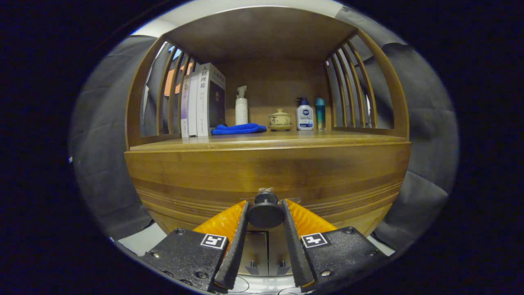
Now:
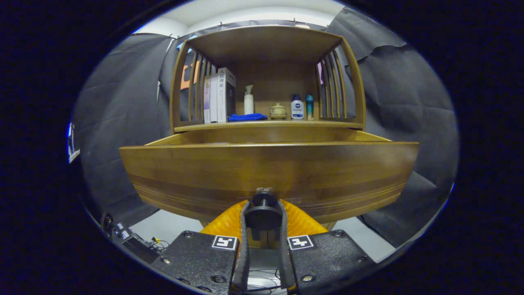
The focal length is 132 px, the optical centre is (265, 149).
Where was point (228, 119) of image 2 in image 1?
[212, 133]
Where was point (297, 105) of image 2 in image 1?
[305, 112]
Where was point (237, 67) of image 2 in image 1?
[228, 66]
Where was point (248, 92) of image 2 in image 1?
[240, 96]
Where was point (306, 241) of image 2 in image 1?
on the gripper
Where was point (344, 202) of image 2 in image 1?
moved
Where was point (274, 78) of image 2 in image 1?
[274, 77]
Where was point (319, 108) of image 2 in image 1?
[332, 115]
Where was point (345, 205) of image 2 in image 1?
moved
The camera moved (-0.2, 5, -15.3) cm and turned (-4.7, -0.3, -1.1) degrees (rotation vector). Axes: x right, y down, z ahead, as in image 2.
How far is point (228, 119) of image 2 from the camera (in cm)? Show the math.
Match in image 1: (212, 133)
Lens distortion: too large to triangulate
Depth ≈ 51.4 cm
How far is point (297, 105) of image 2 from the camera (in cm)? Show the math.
Match in image 1: (305, 112)
Lens distortion: too large to triangulate
Depth ≈ 57.2 cm
